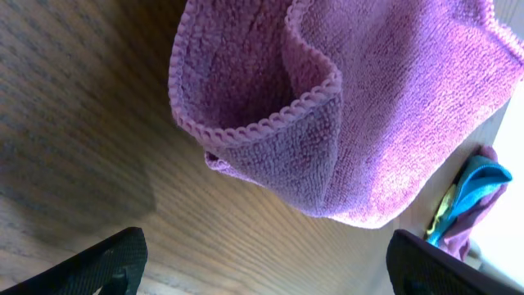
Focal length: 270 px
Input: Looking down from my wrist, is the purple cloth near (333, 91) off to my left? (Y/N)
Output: N
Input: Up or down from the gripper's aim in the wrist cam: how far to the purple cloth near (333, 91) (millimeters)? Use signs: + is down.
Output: -56
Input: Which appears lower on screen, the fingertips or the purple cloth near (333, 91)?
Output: the fingertips
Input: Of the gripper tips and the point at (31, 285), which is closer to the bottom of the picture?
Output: the point at (31, 285)
